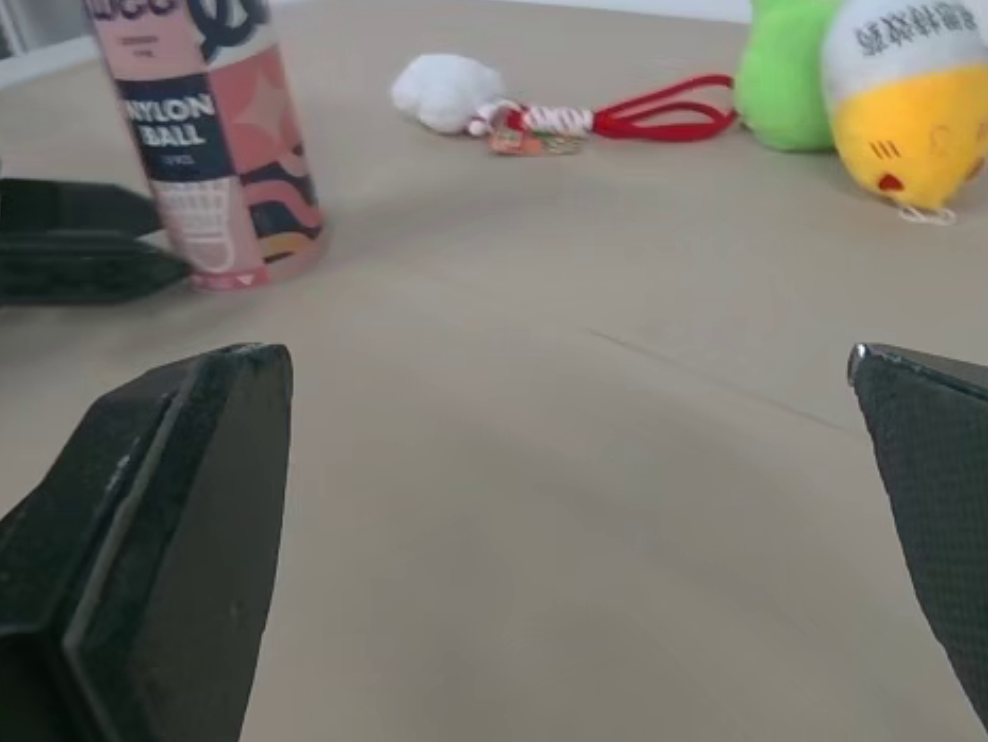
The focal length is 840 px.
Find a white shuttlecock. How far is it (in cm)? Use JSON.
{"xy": [438, 90], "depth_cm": 46.6}
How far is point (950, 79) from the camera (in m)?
0.32
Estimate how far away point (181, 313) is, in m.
0.34
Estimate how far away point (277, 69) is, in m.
0.33
